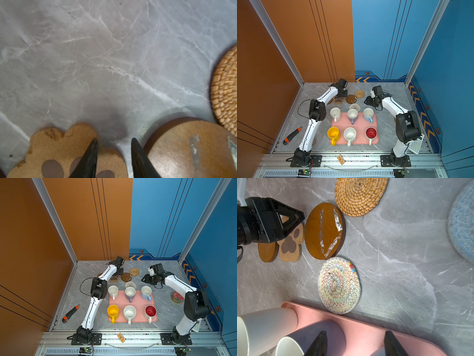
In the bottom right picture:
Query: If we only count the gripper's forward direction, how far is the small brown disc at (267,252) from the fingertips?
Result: 28.6 cm
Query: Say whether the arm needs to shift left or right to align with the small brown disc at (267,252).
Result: Left
